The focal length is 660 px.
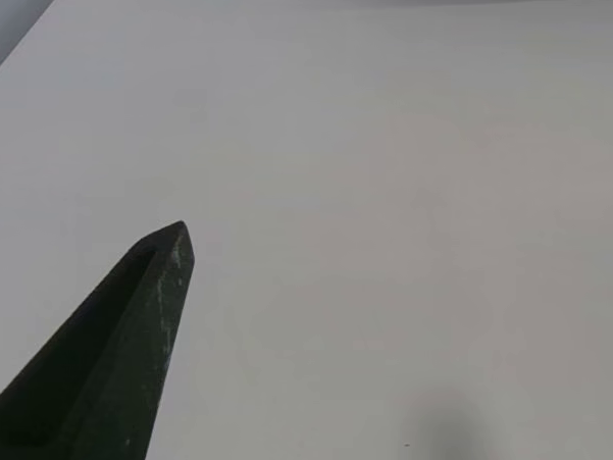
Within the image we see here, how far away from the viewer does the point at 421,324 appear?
0.733 ft

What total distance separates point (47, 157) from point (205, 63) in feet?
0.343

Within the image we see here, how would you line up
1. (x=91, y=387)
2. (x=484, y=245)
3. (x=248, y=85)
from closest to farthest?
(x=91, y=387) < (x=484, y=245) < (x=248, y=85)

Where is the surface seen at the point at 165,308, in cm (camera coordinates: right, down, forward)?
(-2.3, 1.3, 11.1)

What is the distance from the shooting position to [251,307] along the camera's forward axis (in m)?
0.241

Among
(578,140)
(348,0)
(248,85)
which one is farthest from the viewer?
(348,0)

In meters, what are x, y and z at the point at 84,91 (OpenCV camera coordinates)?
(-0.120, -0.075, 0.380)

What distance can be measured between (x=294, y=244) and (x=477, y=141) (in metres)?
0.102

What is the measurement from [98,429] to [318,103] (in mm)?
276

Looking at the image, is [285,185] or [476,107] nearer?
[285,185]

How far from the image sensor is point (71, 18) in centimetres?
45.9

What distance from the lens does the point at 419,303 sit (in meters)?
0.231

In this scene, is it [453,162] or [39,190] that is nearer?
[453,162]

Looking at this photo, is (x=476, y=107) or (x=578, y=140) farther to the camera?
(x=476, y=107)

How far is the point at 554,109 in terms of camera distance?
0.309m

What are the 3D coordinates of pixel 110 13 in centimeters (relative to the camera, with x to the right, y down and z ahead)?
(-12.7, -14.2, 45.8)

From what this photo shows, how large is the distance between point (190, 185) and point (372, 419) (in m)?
0.148

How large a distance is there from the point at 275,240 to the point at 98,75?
0.187 metres

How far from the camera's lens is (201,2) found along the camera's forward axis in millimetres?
453

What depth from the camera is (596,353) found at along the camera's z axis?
0.668 ft

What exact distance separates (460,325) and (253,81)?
0.656 ft

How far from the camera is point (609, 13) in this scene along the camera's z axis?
374 millimetres

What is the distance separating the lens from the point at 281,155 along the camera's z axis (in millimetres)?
311
